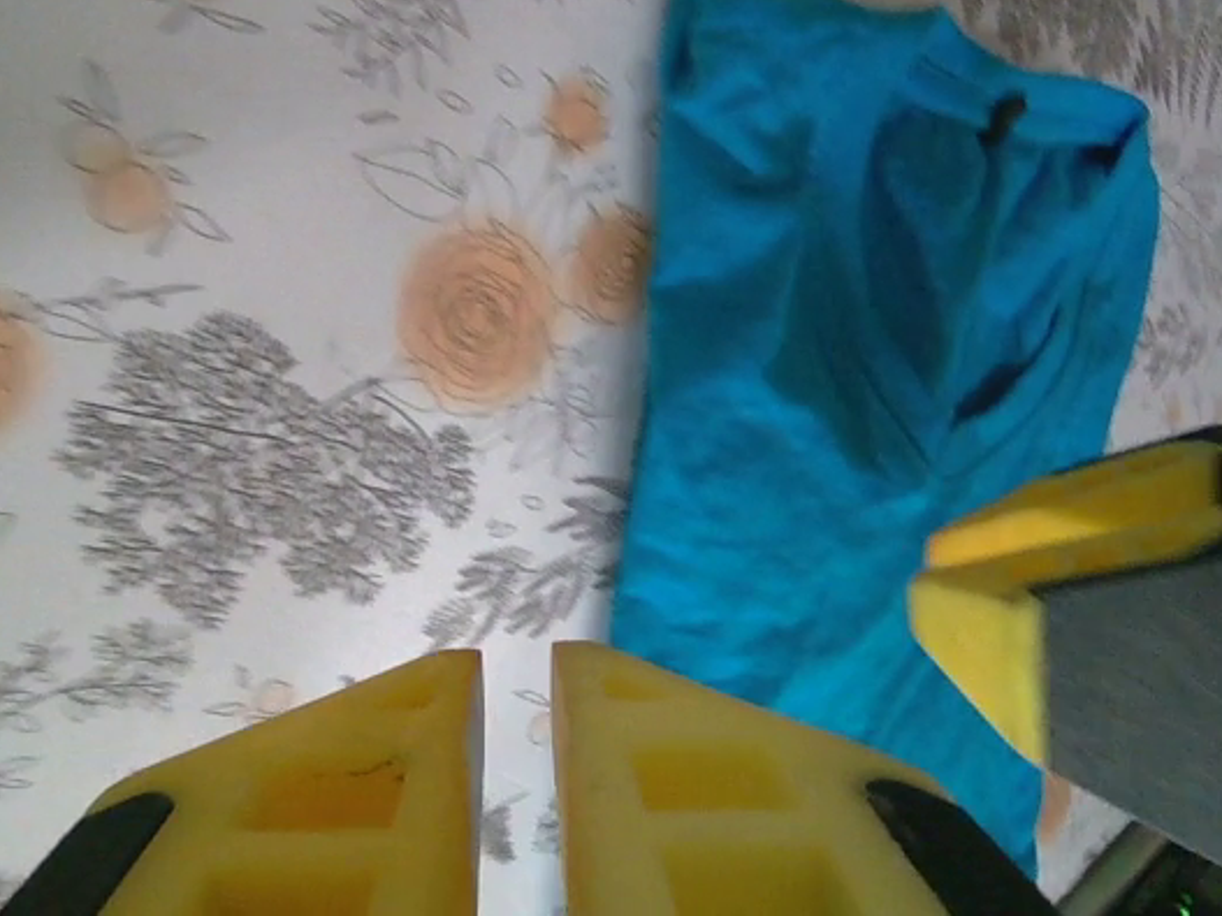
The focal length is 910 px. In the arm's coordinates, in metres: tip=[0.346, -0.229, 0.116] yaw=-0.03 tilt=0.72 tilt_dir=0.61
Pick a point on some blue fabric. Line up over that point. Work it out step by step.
Blue fabric: pixel (898, 300)
Going straight down, the gripper lands at: (223, 524)
Offset right in the picture ≈ 0.183 m
Offset up in the picture ≈ 0.043 m
Picture right, in the arm's axes = (cos(yaw), sin(yaw)) = (cos(-0.03), sin(-0.03)) = (1.000, -0.030)
Picture up, in the arm's axes = (-sin(yaw), cos(yaw)) = (0.030, 1.000)
Move = offset right × picture right + offset up × picture up = 0.183 × (1.000, -0.030) + 0.043 × (0.030, 1.000) = (0.184, 0.038) m
Target = tip + move = (0.346, -0.229) + (0.184, 0.038) = (0.530, -0.191) m
Length of the move = √(0.184² + 0.038²) = 0.188 m
Already lined up (within 0.02 m)? 0.188 ≥ 0.02, so no
